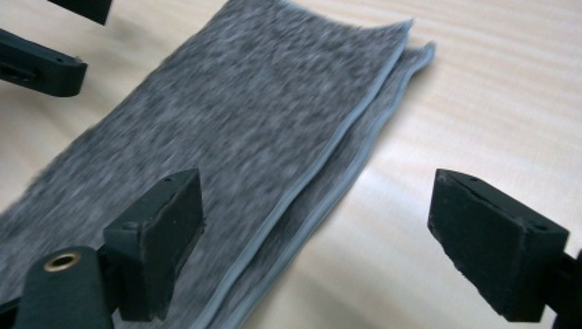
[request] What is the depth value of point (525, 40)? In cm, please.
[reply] ~18.7 cm
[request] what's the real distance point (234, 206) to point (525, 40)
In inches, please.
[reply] ~8.1 in
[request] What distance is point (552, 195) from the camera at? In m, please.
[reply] ~0.138 m
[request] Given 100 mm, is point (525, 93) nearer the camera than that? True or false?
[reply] false
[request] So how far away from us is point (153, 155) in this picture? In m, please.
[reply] ~0.181 m
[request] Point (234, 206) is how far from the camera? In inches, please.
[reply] ~6.2 in
